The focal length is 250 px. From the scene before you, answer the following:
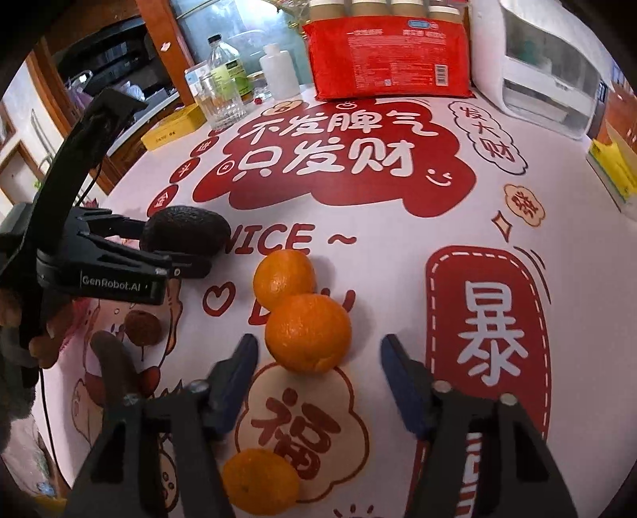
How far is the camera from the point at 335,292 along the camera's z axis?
0.521ft

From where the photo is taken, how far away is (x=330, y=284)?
0.16 meters

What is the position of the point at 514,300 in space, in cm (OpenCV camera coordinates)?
(13.4, 1.8, 12.7)

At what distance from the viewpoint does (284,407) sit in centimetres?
12.7

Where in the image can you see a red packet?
(390, 55)

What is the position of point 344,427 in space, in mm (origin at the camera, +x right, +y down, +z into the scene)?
(14, 84, 115)

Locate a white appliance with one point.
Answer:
(546, 80)

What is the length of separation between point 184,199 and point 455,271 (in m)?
0.30

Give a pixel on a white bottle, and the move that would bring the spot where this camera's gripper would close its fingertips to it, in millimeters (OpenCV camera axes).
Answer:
[278, 71], offset (-80, -427, 216)

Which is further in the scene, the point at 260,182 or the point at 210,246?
the point at 260,182

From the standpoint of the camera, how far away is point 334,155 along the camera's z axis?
0.24 meters

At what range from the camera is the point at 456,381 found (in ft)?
0.37

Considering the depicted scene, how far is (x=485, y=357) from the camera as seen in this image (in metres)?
0.12

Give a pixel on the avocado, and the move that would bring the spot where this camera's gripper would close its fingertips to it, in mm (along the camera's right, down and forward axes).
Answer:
[184, 229], offset (-104, -71, 36)

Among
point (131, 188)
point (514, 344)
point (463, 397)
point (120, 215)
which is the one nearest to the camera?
point (463, 397)

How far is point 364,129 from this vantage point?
26.4 centimetres

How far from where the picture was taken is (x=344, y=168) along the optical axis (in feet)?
0.74

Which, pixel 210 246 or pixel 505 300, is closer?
pixel 505 300

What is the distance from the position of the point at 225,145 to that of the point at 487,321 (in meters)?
0.39

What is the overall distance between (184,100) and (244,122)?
14.29 inches

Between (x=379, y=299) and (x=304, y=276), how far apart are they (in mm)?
50
